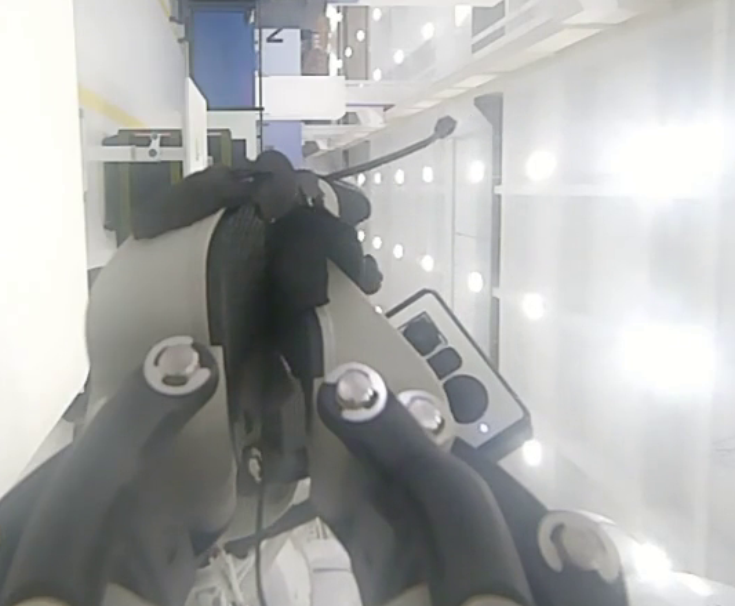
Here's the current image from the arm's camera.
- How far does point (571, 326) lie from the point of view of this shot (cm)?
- 548.1 cm
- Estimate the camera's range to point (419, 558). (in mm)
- 79 mm
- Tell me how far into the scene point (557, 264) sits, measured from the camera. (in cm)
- 552.5 cm
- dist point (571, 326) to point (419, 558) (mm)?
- 5643 mm
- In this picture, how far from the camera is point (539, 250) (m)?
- 5.675 m
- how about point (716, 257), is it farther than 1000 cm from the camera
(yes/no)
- No
